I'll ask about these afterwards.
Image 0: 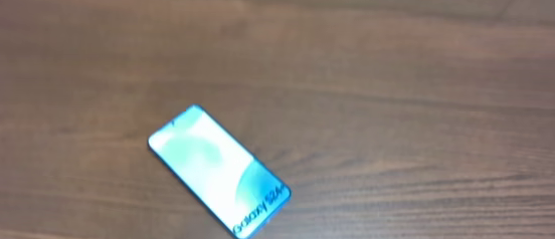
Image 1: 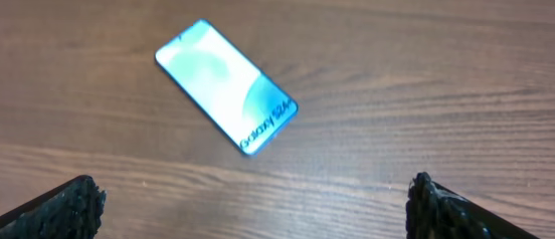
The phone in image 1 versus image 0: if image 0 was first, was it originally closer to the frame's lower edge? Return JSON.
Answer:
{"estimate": "yes"}
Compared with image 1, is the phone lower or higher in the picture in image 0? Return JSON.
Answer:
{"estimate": "lower"}
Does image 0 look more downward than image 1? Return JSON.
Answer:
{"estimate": "no"}
